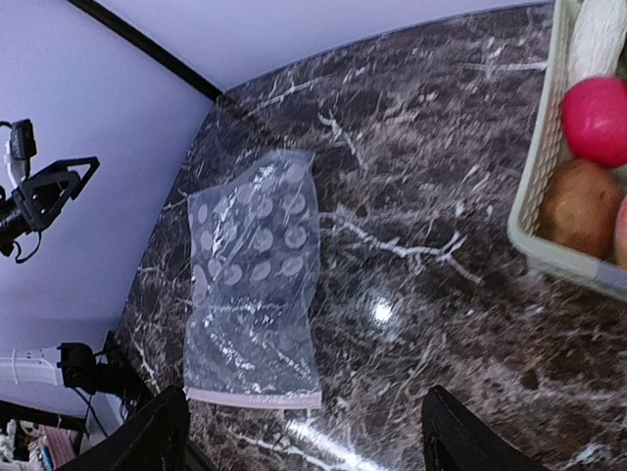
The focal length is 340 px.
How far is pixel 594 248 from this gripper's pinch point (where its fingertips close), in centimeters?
21.4

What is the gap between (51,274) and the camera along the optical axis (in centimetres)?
64.5

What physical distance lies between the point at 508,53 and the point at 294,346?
16.79 inches

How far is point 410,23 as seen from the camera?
1.550 feet

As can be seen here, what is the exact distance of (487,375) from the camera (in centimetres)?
22.5

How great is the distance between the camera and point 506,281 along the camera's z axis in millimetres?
245

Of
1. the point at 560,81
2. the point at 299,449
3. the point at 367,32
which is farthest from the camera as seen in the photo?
the point at 367,32

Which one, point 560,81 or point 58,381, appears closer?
point 560,81

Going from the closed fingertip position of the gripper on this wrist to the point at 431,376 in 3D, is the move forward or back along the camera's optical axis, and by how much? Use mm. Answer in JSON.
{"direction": "forward", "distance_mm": 162}

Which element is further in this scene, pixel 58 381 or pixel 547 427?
pixel 58 381

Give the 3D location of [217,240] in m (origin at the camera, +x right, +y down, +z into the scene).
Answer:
(-0.117, 0.006, 0.447)

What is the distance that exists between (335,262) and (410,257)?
0.092 m

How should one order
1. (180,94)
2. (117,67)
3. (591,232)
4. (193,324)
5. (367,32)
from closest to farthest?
(591,232)
(193,324)
(367,32)
(117,67)
(180,94)

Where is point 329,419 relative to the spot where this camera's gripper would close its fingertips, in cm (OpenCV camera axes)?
(2.5, 12.9, 20.4)

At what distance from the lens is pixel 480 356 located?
0.235 metres

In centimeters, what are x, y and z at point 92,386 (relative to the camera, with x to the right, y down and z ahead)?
(-40.3, 28.4, 50.7)

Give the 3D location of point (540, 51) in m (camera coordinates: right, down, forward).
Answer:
(0.278, -0.218, 0.286)

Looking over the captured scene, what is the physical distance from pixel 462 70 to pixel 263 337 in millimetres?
405

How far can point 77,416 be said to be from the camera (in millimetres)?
678

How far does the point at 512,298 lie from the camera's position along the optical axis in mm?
235

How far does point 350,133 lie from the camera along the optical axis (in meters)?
0.442

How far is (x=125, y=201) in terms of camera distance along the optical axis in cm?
77.0

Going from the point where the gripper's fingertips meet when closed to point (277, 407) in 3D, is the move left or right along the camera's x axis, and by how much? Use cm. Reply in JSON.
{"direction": "left", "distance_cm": 2.8}

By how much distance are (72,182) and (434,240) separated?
0.418m

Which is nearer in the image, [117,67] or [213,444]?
[213,444]

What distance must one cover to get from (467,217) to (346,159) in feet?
0.614

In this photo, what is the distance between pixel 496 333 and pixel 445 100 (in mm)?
271
